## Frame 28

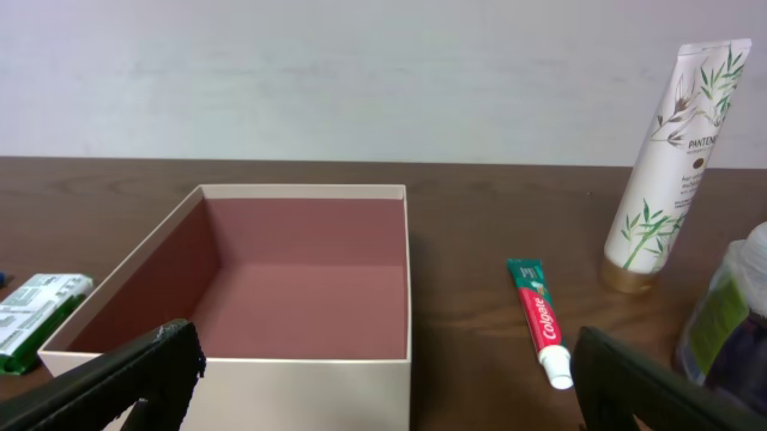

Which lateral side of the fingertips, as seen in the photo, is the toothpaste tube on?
right

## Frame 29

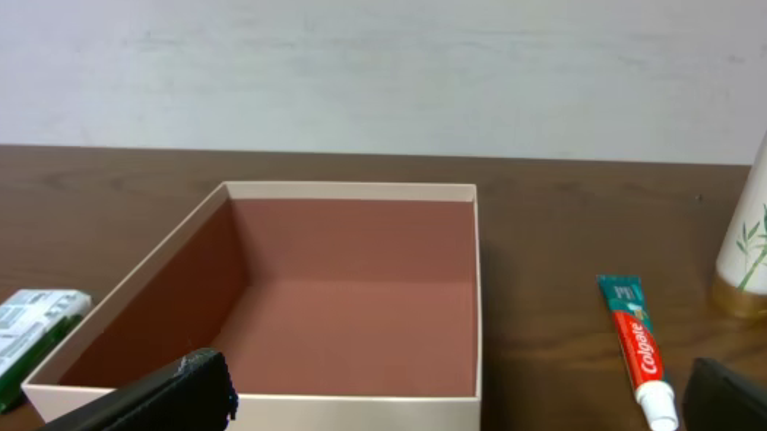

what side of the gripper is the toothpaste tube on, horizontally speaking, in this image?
right

